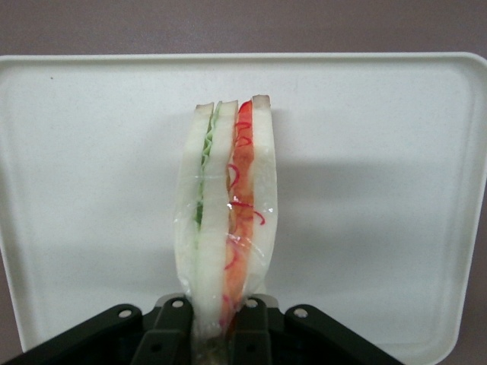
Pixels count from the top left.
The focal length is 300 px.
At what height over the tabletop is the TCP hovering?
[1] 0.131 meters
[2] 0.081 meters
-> [2]
